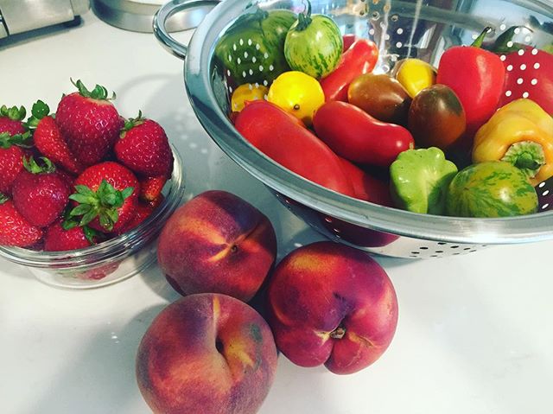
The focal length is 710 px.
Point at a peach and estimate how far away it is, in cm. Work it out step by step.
Location: (332, 308)
Opposite edges: (282, 261), (380, 354)
Span in the image = sqrt((380 - 282)^2 + (354 - 261)^2) = 135 px
True span ≈ 7.8 cm
Distance from the camera = focal length * true span / span in the image = 710 * 7.8 / 135 = 41.0 cm
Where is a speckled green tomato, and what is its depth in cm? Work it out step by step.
Location: (491, 192)
Opposite edges: (448, 194), (535, 191)
Span in the image = sqrt((535 - 448)^2 + (194 - 191)^2) = 87 px
True span ≈ 5.0 cm
Distance from the camera = focal length * true span / span in the image = 710 * 5.0 / 87 = 40.8 cm
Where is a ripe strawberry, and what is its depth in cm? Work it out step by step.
Location: (88, 123)
Opposite edges: (79, 80), (94, 163)
Span in the image = sqrt((94 - 79)^2 + (163 - 80)^2) = 84 px
True span ≈ 5.2 cm
Distance from the camera = focal length * true span / span in the image = 710 * 5.2 / 84 = 44.0 cm
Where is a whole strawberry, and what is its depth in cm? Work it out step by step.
Location: (145, 154)
Opposite edges: (135, 118), (158, 195)
Span in the image = sqrt((158 - 135)^2 + (195 - 118)^2) = 80 px
True span ≈ 5.1 cm
Distance from the camera = focal length * true span / span in the image = 710 * 5.1 / 80 = 45.3 cm
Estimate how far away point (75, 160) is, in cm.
45.5
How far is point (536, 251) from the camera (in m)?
0.505
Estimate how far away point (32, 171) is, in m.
0.431
